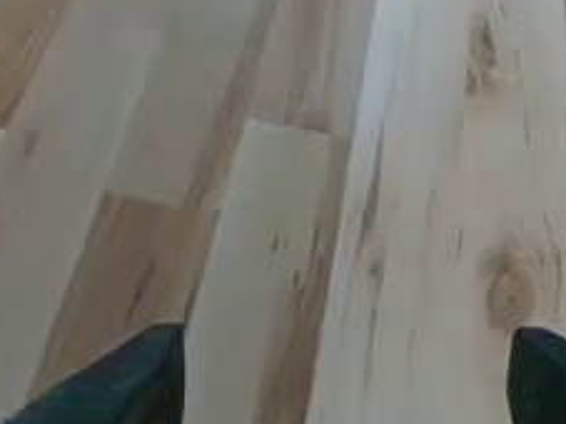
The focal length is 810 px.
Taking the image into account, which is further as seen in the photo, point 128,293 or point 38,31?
point 38,31

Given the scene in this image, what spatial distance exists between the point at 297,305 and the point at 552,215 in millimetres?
111

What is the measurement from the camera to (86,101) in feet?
1.081

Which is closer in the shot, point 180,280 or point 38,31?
point 180,280

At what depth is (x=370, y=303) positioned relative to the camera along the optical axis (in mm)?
290

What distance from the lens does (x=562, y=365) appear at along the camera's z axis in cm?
9.1

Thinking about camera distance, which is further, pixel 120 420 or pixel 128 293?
pixel 128 293

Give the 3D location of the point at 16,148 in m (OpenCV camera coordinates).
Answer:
(-0.103, -0.024, 0.313)

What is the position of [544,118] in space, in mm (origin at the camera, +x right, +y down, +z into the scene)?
(114, -40, 350)

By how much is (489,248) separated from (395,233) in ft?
0.121

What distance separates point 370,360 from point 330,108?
4.47 inches

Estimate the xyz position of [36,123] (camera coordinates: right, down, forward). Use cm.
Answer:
(-9.7, -3.5, 32.0)

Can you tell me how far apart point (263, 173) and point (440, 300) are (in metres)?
0.084

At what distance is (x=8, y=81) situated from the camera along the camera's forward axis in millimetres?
331

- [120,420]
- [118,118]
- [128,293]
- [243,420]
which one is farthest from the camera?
[118,118]

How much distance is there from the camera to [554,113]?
352 millimetres

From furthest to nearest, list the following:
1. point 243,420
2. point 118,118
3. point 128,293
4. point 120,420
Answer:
point 118,118 → point 128,293 → point 243,420 → point 120,420

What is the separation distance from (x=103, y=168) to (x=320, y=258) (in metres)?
0.090

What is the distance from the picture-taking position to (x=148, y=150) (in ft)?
1.046

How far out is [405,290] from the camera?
29.5 cm

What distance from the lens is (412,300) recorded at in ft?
0.960

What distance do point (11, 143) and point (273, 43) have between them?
0.395 ft

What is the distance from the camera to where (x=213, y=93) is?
0.338 meters
